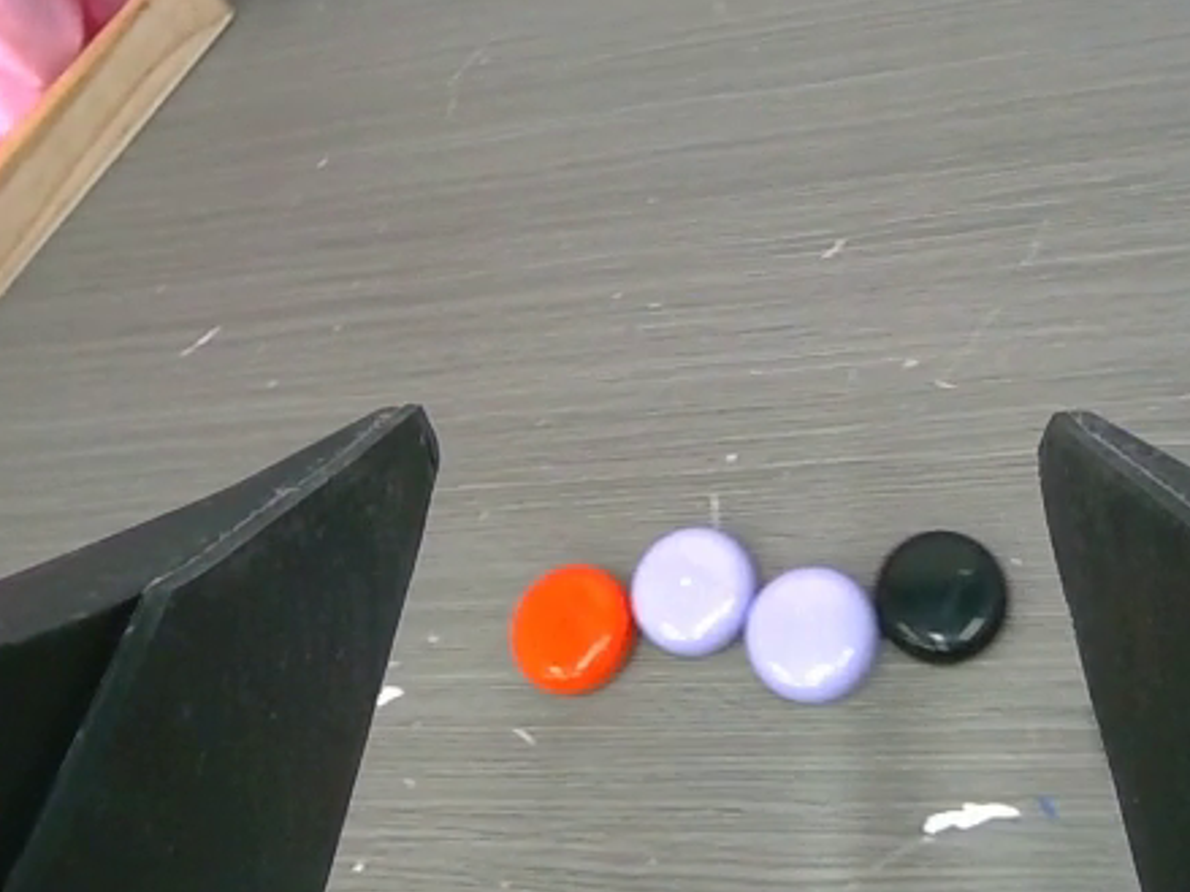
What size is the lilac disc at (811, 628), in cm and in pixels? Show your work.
True size ≈ 4.8 cm
Opposite edges: (811, 568), (811, 703)
Apparent size = 703 - 568 = 135 px
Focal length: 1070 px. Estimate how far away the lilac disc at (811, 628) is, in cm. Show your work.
Distance from the camera = focal length * true size / apparent size = 1070 * 4.8 / 135 = 38.0 cm
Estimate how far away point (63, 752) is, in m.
0.072
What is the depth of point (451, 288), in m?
0.545
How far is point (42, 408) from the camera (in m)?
0.567
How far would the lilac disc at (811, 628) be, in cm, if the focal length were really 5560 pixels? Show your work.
Distance from the camera = focal length * true size / apparent size = 5560 * 4.8 / 135 = 197.7 cm
